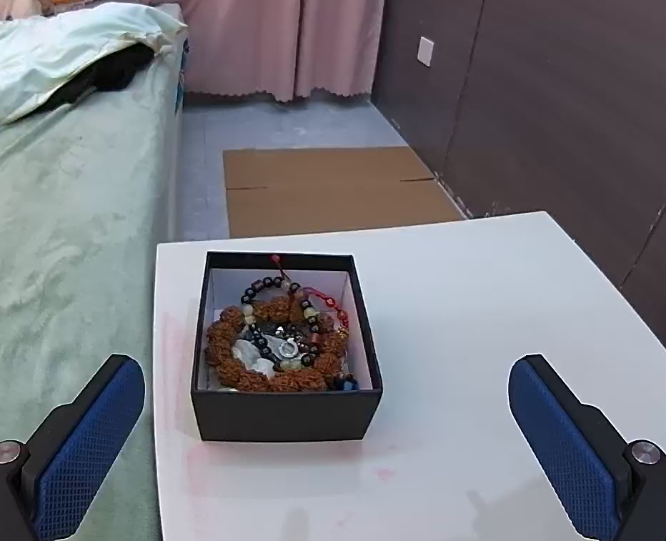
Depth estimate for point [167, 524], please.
About 208 mm
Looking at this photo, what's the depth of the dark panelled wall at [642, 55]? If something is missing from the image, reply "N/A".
About 587 mm
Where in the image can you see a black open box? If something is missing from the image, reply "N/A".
[286, 405]
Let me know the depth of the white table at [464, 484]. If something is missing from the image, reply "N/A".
About 249 mm
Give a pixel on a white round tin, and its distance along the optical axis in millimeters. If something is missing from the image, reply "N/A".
N/A
